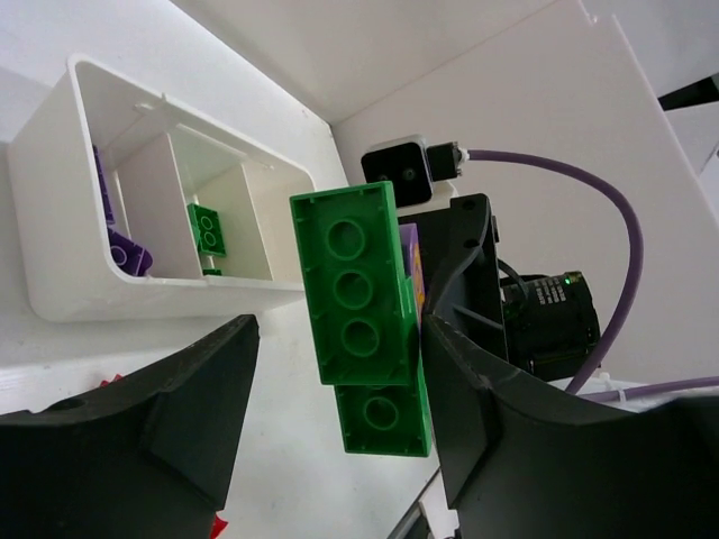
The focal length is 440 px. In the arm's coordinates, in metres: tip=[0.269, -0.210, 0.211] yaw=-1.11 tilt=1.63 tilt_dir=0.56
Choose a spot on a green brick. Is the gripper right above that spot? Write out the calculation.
Green brick: pixel (361, 302)
Where the gripper would land: (344, 323)
Error right in the image: about -0.005 m (as if seen from straight overhead; perspective puts the point's pixel right of the landing spot)
Error up in the image: about 0.000 m
Image right, in the arm's axes = (cos(yaw), sin(yaw)) = (cos(-1.11), sin(-1.11)) = (0.445, -0.896)
Image up, in the arm's axes = (-sin(yaw), cos(yaw)) = (0.896, 0.445)
Move = error right * image right + error up * image up = -0.005 * (0.445, -0.896) + 0.000 * (0.896, 0.445) = (-0.002, 0.004) m
New position = tip + move = (0.269, -0.210) + (-0.002, 0.004) = (0.267, -0.206) m
Distance to move = sqrt((-0.002)^2 + 0.004^2) = 0.004 m
Lined up (within 0.02 m)? 0.004 < 0.02, so yes
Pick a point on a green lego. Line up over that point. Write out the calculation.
Green lego: pixel (203, 218)
Where the gripper would land: (344, 323)
Error right in the image: about 0.032 m (as if seen from straight overhead; perspective puts the point's pixel left of the landing spot)
Error up in the image: about 0.223 m
Image right, in the arm's axes = (cos(yaw), sin(yaw)) = (cos(-1.11), sin(-1.11)) = (0.445, -0.896)
Image up, in the arm's axes = (-sin(yaw), cos(yaw)) = (0.896, 0.445)
Move = error right * image right + error up * image up = 0.032 * (0.445, -0.896) + 0.223 * (0.896, 0.445) = (0.214, 0.071) m
New position = tip + move = (0.269, -0.210) + (0.214, 0.071) = (0.483, -0.139) m
Distance to move = sqrt(0.214^2 + 0.071^2) = 0.225 m
Lined up before the move (within 0.02 m)? 0.225 >= 0.02, so no
